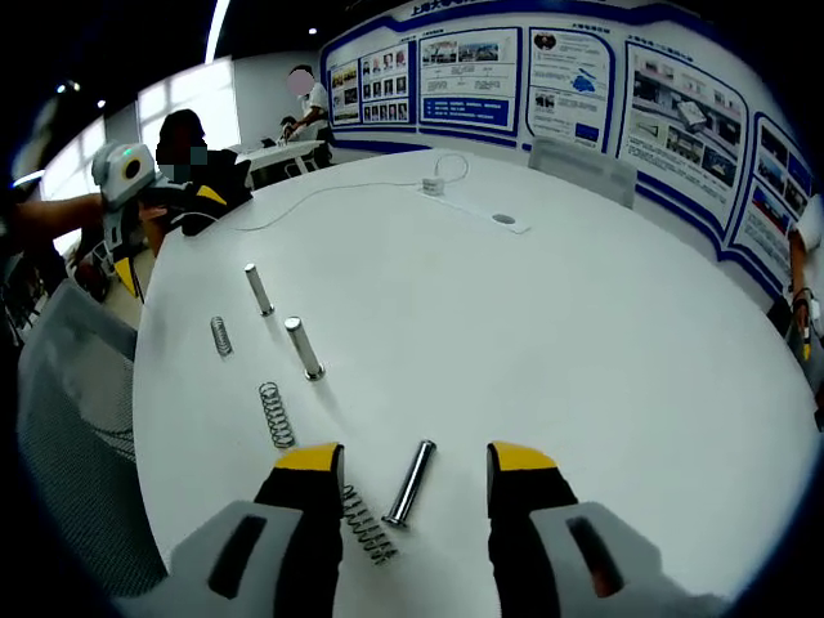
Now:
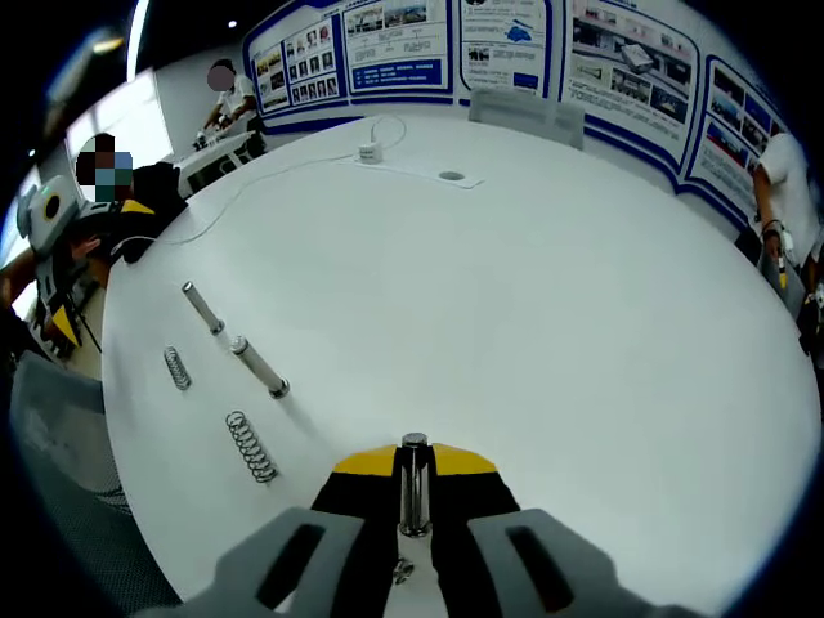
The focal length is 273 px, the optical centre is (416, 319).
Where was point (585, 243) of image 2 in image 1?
[615, 298]
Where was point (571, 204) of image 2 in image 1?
[610, 259]
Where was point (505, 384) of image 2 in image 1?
[517, 407]
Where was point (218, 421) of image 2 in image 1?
[250, 388]
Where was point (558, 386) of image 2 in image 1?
[565, 419]
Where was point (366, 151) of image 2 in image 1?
[428, 183]
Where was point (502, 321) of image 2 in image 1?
[526, 354]
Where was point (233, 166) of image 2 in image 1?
[298, 171]
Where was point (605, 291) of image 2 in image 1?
[626, 343]
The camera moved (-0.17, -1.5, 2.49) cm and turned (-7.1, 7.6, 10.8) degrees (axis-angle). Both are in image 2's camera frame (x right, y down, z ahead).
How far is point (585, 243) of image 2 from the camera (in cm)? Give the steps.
In image 1: (615, 298)
Lens distortion: too large to triangulate
Depth ≈ 27.7 cm
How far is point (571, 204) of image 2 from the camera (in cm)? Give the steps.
In image 1: (610, 259)
Lens distortion: too large to triangulate
Depth ≈ 34.7 cm
